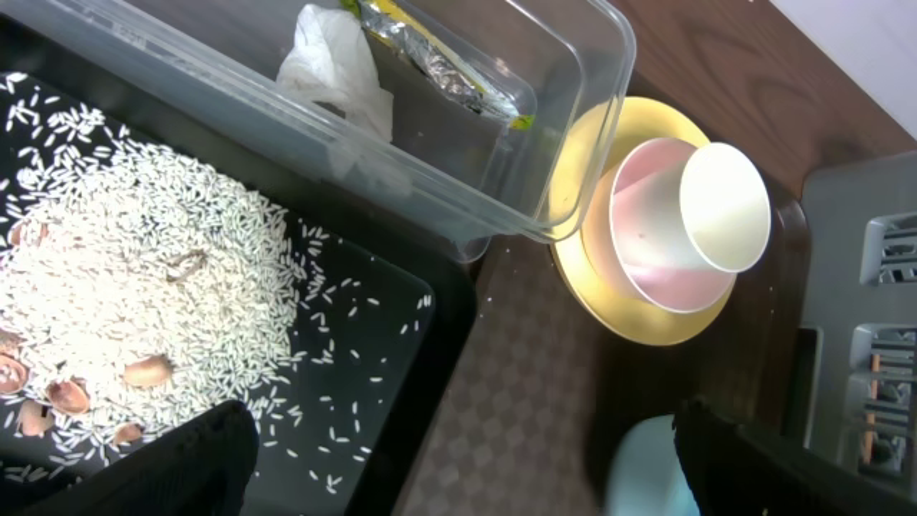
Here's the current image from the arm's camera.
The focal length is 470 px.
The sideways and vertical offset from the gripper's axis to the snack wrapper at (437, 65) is 1.3 cm to the left and 5.6 cm up.
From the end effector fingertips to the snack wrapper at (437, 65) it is 21.8 cm.
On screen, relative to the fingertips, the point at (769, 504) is lower.
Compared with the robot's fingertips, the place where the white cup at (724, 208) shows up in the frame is higher.
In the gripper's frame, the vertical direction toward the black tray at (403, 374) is down.
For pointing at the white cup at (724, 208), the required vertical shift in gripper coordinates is down.
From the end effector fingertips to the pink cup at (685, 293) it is 26.2 cm.
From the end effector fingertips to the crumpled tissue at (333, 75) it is 21.9 cm.
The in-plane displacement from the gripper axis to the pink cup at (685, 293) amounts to 15.0 cm to the right and 8.4 cm down.
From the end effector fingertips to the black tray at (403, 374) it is 18.9 cm.
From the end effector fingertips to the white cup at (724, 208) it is 25.7 cm.
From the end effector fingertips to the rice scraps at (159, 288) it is 20.5 cm.
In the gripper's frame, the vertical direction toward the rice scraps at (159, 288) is down.
